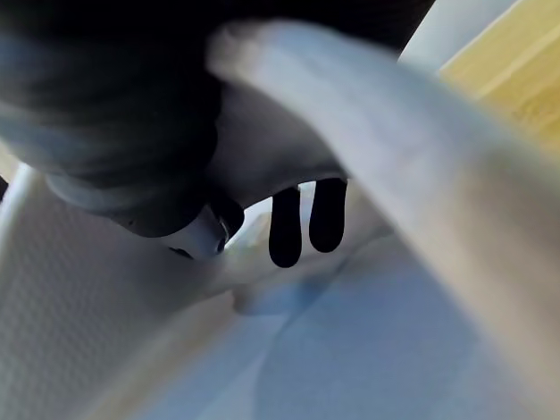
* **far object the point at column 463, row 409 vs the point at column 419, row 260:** point at column 419, row 260
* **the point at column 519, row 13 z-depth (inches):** 7
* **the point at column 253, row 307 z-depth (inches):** 6
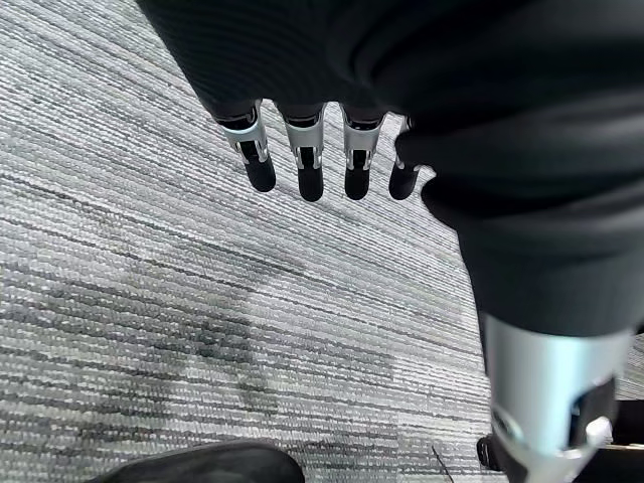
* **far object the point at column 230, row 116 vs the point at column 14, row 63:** point at column 14, row 63
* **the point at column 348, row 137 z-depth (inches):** 6
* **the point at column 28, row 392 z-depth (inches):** 8
